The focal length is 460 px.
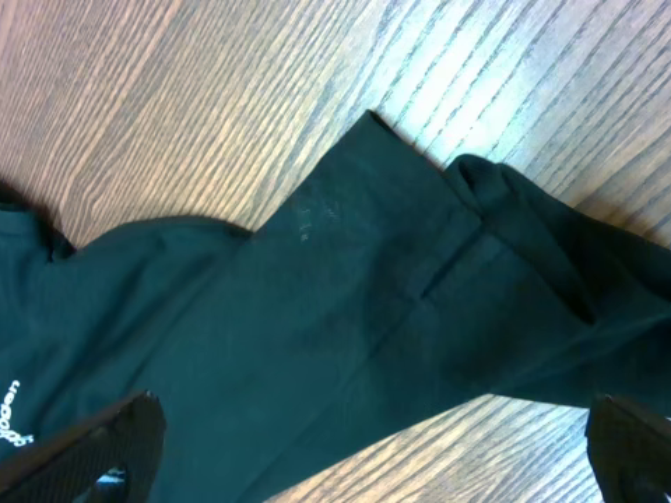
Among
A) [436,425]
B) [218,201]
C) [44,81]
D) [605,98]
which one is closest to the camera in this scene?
[605,98]

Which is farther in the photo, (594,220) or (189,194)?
(189,194)

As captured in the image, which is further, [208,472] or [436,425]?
[208,472]

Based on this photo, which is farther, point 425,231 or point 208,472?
point 208,472

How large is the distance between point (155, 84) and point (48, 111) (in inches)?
3.34

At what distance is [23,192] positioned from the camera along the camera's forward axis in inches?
12.38

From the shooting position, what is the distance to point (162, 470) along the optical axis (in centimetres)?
31.2

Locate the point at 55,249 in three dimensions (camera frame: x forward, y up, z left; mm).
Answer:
(300, 1, 176)

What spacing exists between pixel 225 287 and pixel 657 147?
0.218 meters

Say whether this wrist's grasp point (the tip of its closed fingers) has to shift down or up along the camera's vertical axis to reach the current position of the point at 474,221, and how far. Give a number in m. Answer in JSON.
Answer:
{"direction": "up", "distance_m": 0.048}

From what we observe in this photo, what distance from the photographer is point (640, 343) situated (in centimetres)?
16.7

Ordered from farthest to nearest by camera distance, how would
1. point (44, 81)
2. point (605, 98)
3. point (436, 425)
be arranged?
point (44, 81) > point (436, 425) > point (605, 98)

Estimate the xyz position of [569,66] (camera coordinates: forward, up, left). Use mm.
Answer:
(177, 76, -96)

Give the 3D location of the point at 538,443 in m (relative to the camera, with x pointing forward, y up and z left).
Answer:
(0.211, -0.093, -0.099)

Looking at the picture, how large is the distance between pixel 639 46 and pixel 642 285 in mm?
94

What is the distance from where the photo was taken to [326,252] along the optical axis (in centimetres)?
22.9

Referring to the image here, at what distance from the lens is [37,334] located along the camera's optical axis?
31.6 centimetres

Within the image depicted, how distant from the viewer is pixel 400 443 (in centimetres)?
24.1

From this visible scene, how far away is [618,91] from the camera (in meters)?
0.171

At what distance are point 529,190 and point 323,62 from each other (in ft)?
0.372

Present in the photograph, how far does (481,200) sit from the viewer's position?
19.5 centimetres

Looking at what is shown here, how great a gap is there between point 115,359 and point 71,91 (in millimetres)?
166

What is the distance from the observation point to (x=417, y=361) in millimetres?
221

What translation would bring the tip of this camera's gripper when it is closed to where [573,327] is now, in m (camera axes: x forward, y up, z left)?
(0.076, 0.004, -0.086)

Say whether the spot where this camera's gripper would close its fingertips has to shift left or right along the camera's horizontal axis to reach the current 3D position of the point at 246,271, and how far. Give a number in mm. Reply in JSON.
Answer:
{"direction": "left", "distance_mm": 55}

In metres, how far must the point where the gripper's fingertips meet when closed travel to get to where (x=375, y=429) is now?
0.161

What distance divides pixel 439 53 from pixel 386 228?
0.081 meters
